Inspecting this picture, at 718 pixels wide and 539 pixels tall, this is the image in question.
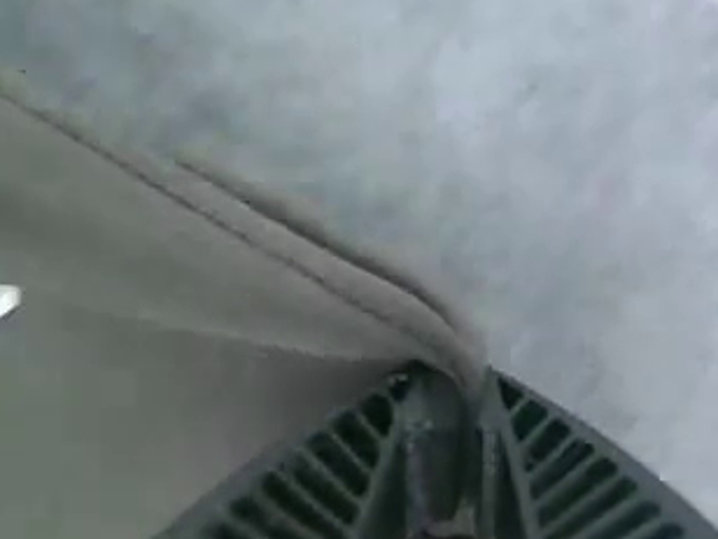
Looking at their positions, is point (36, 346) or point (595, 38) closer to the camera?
point (36, 346)

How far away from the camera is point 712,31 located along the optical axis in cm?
36.9

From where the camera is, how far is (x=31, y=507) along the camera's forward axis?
244 mm

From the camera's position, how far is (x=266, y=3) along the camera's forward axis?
30.2 cm

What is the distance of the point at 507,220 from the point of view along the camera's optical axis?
13.02 inches

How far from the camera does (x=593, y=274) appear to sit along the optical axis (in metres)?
0.343

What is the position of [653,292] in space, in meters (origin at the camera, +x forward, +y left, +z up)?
(0.353, -0.101, -0.008)

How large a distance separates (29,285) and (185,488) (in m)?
0.055

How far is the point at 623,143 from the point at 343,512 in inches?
10.54

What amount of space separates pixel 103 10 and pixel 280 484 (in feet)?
0.670

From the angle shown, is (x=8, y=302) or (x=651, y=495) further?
(x=8, y=302)

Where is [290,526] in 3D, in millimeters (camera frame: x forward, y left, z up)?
(102, 6, -24)

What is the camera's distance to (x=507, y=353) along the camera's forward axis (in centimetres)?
32.8

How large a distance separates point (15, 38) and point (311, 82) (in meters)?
0.076

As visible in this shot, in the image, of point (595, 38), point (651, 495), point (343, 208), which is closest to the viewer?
point (651, 495)

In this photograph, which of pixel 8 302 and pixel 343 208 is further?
pixel 343 208

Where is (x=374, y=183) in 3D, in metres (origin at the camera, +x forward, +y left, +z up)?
(0.313, -0.004, 0.025)

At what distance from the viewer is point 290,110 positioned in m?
0.303

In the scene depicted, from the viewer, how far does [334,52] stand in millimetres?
310

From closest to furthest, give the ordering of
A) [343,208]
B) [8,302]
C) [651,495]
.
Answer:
1. [651,495]
2. [8,302]
3. [343,208]

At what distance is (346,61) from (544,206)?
80mm

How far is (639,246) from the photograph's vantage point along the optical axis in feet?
1.153

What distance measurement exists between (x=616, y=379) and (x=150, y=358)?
0.573 feet
